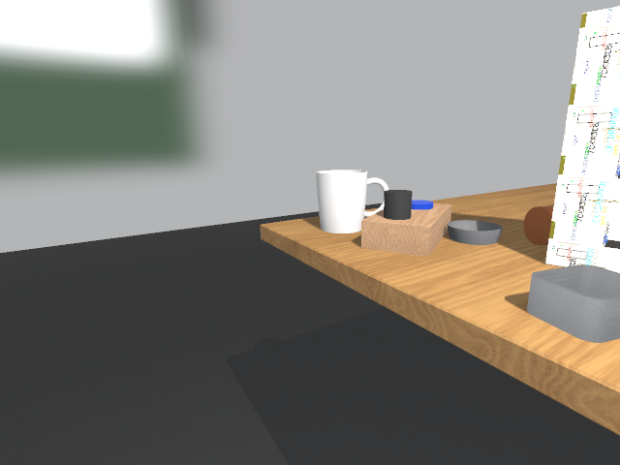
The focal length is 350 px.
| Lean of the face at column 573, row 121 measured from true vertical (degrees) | 0 |
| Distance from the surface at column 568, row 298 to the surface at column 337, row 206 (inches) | 13.4 |
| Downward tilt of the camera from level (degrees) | 14 |
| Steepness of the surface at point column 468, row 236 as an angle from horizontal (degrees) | 78 |
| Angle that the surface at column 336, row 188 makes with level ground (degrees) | 88 |
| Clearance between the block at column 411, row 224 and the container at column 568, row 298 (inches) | 5.9 |
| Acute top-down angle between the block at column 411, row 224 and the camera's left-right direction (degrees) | 61 |
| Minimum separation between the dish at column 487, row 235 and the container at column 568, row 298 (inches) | 6.7 |
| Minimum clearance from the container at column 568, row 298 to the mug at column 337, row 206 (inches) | 11.7 |
